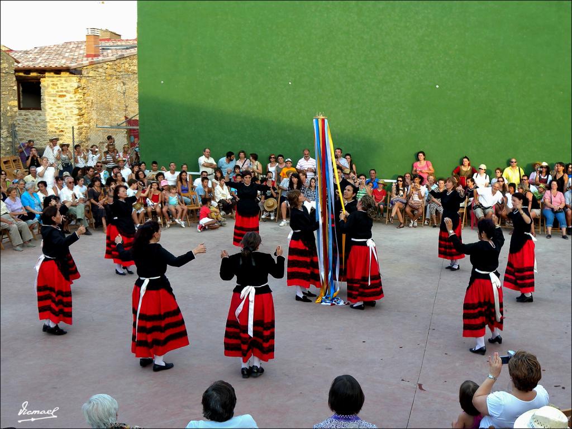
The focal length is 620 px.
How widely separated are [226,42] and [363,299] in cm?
261

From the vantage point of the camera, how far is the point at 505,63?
586cm

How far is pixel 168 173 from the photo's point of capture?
17.9 feet

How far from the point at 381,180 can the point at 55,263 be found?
3.03 meters

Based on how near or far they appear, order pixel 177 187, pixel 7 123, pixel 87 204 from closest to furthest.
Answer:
1. pixel 7 123
2. pixel 177 187
3. pixel 87 204

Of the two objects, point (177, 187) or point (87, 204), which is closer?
point (177, 187)

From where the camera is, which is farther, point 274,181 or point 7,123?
point 274,181

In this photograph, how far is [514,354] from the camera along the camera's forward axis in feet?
8.68

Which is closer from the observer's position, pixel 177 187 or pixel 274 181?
pixel 177 187

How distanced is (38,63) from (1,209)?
2626 millimetres

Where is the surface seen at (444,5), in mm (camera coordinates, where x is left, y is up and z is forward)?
(-1537, 2031, 6043)

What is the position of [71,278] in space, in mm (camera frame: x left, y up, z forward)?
(2028, -606, 5895)

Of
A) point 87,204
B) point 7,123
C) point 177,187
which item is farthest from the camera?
point 87,204

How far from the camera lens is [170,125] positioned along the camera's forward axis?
17.4 ft

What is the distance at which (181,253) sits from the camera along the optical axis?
552cm

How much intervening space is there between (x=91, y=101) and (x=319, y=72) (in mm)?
2251

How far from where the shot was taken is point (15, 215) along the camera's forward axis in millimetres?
6559

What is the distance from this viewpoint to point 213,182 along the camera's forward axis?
6074mm

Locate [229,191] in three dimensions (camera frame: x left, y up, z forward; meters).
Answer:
(0.61, 0.24, 6.71)

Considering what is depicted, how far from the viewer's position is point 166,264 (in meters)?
4.30

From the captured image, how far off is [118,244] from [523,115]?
12.3 ft

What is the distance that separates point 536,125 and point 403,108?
4.28 feet

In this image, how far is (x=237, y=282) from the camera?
14.1 feet
